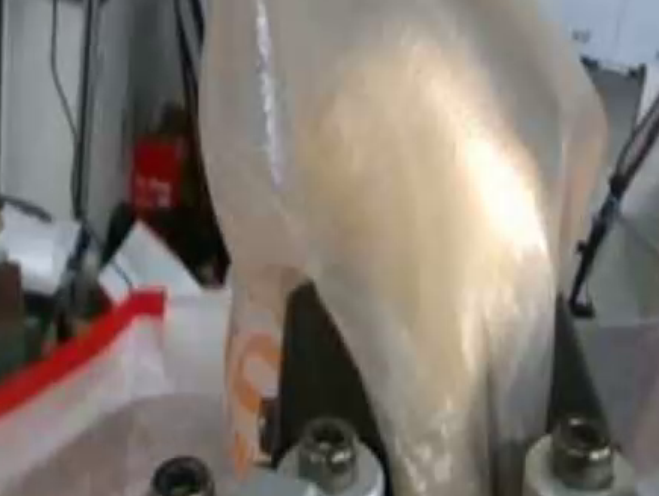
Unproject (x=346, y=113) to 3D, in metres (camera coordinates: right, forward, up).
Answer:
(0.003, 0.125, 0.017)

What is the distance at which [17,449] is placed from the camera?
0.595 ft

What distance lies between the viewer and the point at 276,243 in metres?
0.131

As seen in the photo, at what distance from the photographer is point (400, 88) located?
0.125m

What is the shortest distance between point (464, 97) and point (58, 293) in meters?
1.126

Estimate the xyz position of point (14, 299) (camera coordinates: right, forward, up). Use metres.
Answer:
(-0.419, 0.994, -0.052)

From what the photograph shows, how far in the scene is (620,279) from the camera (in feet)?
6.363

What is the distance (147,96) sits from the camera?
275.2 cm

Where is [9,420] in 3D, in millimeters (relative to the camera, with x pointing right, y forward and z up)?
(-77, 180, -31)

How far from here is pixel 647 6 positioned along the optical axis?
273.5cm

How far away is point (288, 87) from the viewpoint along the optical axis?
0.129m

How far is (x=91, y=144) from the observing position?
187.1 centimetres

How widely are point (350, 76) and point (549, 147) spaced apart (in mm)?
37

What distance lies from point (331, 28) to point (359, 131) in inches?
0.62

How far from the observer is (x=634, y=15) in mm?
2732

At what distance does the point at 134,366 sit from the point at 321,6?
0.332ft
